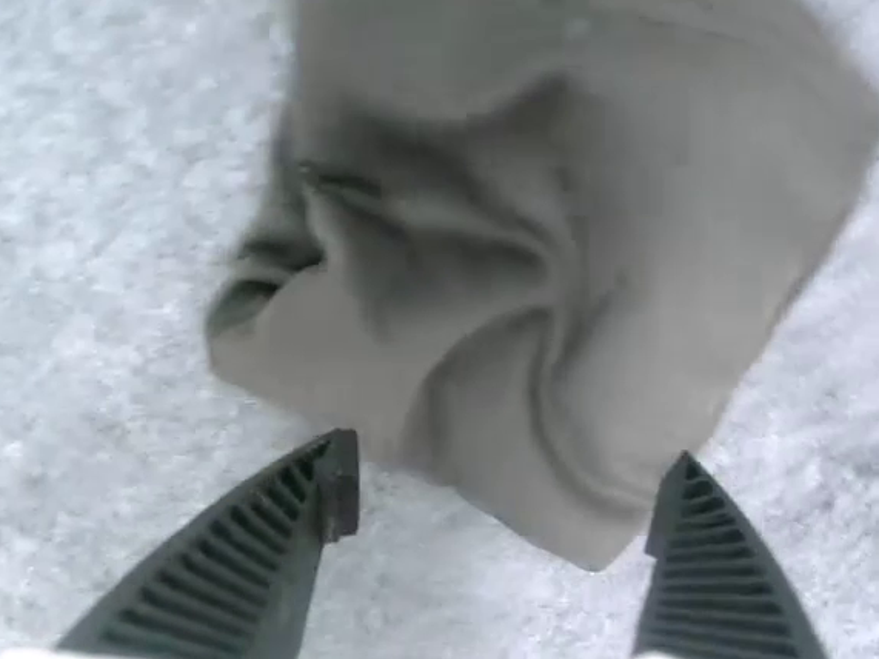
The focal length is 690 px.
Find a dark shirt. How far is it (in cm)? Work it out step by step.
Location: (547, 231)
Edge pixels: (292, 69), (776, 324)
Size in pixels = √((776 - 292)² + (324 - 69)²) = 547 px
Actual size ≈ 15.7 cm
Distance from the camera = focal length × actual size / size in pixels = 690 × 15.7 / 547 = 19.8 cm
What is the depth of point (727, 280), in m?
0.192
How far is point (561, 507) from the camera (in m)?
0.207
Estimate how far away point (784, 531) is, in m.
0.227
